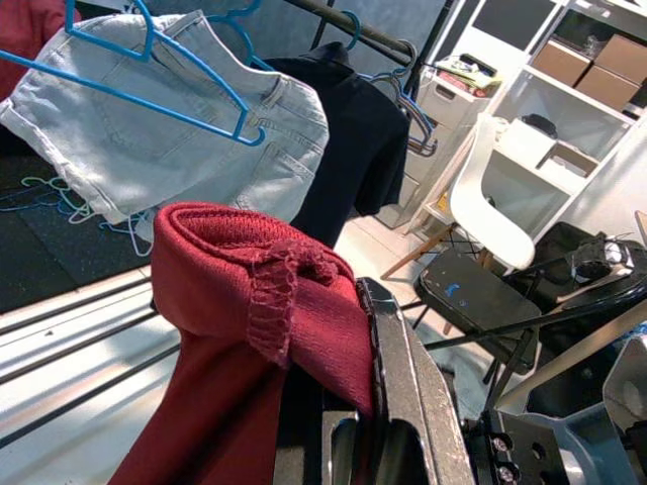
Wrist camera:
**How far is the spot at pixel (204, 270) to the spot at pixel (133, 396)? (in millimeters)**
I'd say 1028 millimeters.

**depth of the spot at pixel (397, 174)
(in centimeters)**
That's 85.3 centimeters.

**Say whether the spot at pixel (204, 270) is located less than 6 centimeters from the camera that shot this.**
no

